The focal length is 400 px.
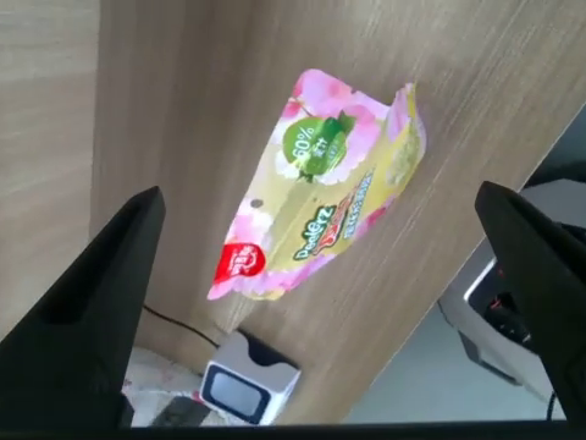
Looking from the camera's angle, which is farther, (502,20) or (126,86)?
(126,86)

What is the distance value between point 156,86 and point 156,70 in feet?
0.054

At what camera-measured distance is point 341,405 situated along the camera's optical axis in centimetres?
51.3

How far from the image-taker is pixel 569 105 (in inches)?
11.32

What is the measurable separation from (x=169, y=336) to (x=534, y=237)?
584 mm

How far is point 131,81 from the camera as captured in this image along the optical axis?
0.437 meters

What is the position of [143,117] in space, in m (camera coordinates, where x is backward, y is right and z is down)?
(-0.450, -0.170, -0.116)

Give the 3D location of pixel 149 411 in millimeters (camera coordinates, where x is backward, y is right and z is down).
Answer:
(-593, -215, 286)

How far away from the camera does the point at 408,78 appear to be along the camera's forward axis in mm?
317

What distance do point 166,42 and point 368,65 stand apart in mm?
208

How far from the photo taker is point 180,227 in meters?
0.494

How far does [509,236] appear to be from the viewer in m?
0.106

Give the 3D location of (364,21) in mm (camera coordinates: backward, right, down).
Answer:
(-311, 56, -155)

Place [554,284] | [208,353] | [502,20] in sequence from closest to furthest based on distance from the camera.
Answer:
1. [554,284]
2. [502,20]
3. [208,353]

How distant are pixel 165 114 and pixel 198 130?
0.045 meters

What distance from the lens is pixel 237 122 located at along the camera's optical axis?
39.7 centimetres

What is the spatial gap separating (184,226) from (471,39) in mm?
357

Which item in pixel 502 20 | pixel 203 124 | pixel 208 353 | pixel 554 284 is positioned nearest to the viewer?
pixel 554 284

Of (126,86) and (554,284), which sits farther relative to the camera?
(126,86)

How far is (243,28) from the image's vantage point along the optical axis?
355 mm

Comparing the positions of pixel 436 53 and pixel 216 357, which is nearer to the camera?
pixel 436 53

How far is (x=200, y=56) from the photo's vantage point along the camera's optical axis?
38.5cm
